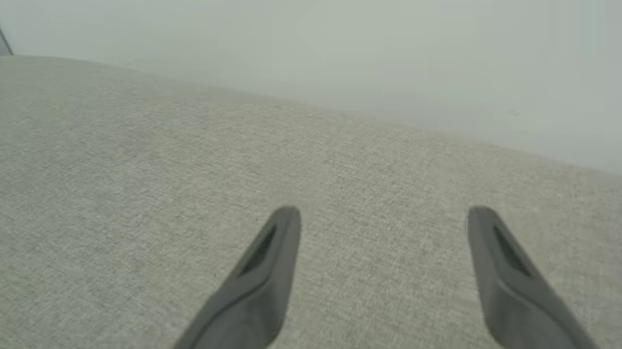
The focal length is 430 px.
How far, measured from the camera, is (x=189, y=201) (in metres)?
0.239

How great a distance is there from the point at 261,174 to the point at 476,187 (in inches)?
4.91

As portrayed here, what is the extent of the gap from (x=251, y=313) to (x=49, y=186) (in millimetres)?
233

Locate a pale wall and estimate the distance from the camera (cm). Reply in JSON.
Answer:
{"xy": [435, 0], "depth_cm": 42.1}

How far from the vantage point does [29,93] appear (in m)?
0.414

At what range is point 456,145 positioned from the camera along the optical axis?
280 mm

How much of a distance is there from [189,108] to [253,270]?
29.0 cm

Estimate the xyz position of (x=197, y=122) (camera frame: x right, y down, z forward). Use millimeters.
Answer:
(-82, -38, 328)

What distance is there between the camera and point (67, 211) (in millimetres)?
243

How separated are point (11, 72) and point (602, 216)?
549 millimetres

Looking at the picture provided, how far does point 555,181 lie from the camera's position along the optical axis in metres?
0.234

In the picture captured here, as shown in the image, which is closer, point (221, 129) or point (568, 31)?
point (221, 129)

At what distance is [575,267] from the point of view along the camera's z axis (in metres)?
0.171

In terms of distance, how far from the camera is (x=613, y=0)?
1.092 ft

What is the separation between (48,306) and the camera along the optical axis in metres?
0.189

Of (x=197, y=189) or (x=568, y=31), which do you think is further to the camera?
(x=568, y=31)

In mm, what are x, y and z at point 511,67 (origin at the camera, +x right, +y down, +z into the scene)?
(203, -111, 410)

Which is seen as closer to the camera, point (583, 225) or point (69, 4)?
point (583, 225)
